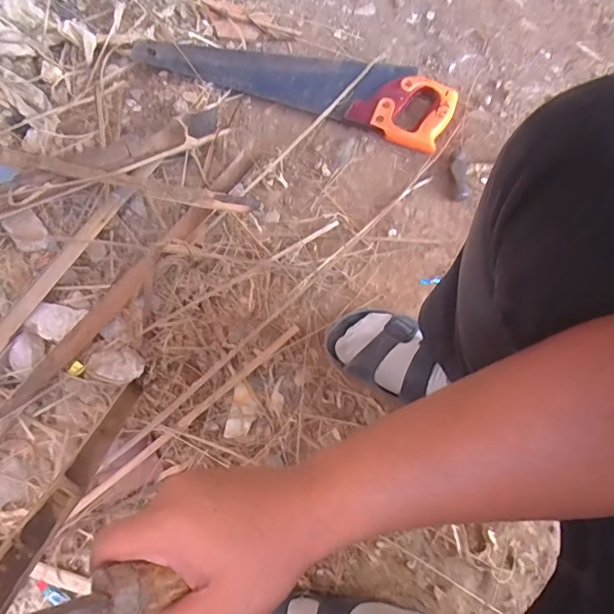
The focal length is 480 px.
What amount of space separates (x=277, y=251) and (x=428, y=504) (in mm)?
502

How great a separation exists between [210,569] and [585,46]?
39.55 inches

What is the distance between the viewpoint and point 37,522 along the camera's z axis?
1.055 ft

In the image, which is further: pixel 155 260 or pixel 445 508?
pixel 155 260

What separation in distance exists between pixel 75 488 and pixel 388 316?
433 mm

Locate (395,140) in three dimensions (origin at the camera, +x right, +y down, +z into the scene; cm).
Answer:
(14.2, -26.8, 77.7)

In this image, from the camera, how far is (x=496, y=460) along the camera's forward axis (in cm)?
25.6

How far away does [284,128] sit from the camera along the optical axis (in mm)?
793

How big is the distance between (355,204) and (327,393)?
29.1 cm

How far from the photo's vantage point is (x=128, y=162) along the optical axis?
0.715 m

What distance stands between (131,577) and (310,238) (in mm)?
543

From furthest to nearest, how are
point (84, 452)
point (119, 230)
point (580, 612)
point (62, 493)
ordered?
point (119, 230) > point (84, 452) > point (62, 493) > point (580, 612)

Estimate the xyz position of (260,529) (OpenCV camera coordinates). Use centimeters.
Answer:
(-2.6, 12.1, 26.4)

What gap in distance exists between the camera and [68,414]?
0.629 m

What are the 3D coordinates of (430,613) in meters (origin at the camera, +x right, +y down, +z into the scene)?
(0.156, 0.387, 0.610)

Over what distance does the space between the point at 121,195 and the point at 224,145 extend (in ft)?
0.591

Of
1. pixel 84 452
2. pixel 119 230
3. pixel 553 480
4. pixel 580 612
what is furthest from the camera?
pixel 119 230

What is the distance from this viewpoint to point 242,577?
0.255m

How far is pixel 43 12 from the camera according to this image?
0.858 metres

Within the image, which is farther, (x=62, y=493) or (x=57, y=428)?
(x=57, y=428)

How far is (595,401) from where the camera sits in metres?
0.242

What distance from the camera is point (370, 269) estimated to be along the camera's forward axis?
0.725m

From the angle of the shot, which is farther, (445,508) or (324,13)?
(324,13)
